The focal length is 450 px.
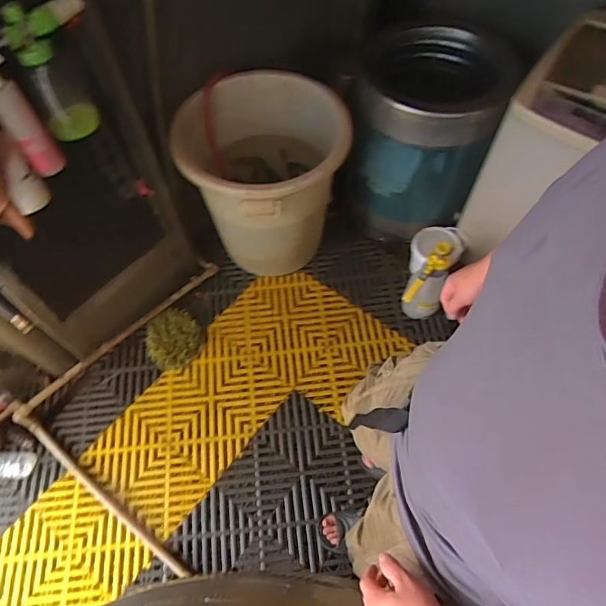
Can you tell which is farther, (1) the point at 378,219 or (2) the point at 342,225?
(2) the point at 342,225

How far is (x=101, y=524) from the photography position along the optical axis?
1.332m

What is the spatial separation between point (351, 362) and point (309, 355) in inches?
5.93

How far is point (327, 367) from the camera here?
158.0cm

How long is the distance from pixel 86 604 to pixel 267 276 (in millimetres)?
1176

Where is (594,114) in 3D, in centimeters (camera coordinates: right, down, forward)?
(69.5, -45.0, 109.9)

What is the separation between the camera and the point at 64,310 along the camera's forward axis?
1386 mm

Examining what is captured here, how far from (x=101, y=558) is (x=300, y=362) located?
83.8 centimetres

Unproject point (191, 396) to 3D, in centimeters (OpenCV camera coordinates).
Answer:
(-38.0, 32.0, 153.3)

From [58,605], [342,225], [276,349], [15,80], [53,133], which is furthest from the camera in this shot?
[342,225]

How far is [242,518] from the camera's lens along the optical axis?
1.334 metres

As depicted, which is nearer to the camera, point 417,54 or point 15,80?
point 15,80

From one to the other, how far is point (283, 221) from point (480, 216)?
630 millimetres

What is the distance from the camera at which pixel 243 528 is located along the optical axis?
131.9cm

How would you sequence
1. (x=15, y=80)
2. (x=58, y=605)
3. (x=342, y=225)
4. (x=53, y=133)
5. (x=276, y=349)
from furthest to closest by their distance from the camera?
(x=342, y=225) > (x=276, y=349) > (x=58, y=605) > (x=53, y=133) > (x=15, y=80)

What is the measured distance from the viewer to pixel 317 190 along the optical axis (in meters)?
1.373

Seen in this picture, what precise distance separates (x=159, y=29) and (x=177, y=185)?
1.511ft

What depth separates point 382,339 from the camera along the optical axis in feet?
5.341

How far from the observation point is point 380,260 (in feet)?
5.917

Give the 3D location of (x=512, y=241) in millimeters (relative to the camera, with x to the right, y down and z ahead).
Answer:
(152, -45, 332)

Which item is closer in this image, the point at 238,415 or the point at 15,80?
the point at 15,80

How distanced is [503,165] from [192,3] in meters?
1.045

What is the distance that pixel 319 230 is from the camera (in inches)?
63.82
